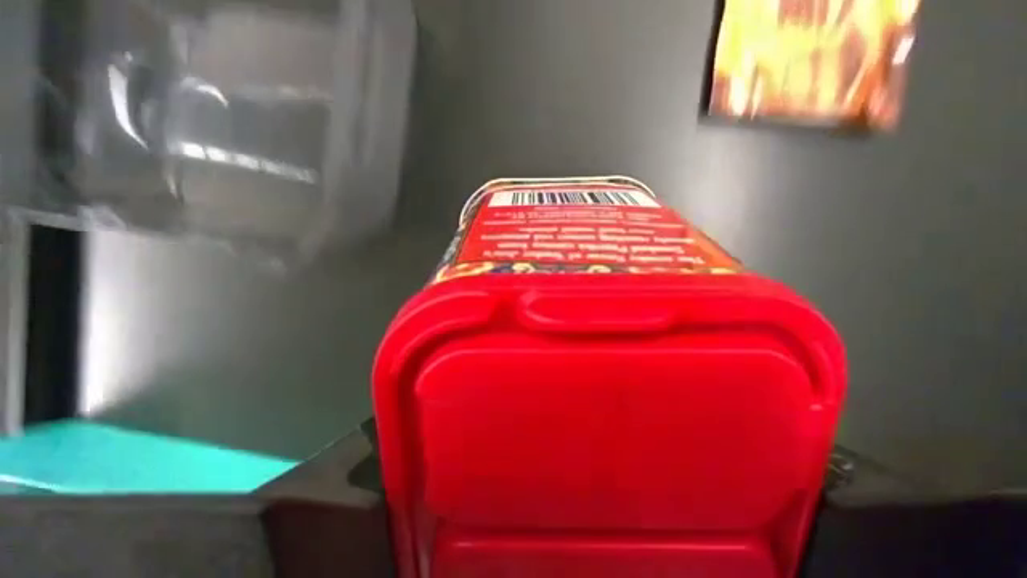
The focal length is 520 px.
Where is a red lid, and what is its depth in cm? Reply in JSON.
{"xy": [398, 472], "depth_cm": 5.8}
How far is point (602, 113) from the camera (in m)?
0.234
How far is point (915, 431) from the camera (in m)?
0.232
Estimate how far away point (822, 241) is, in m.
0.228
